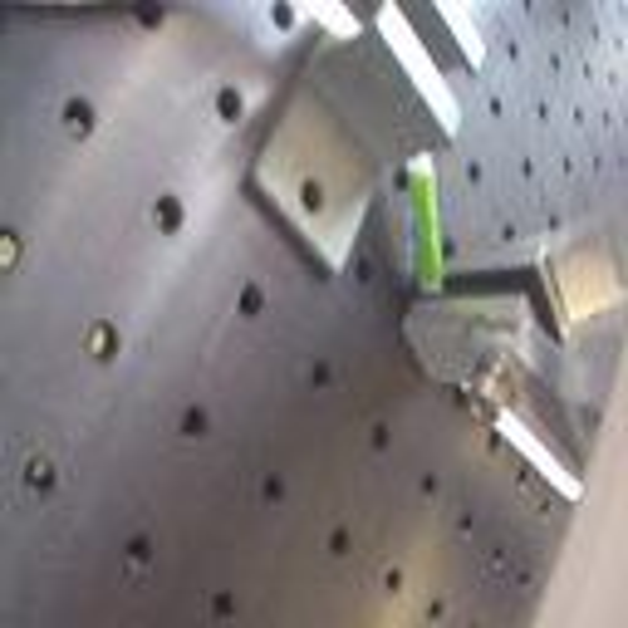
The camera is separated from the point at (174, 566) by 0.11 m.
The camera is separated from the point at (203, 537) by 0.11 m.
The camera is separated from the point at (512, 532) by 0.19 m.
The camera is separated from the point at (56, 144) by 0.09 m.
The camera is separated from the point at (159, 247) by 0.11 m.
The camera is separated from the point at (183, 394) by 0.11 m.
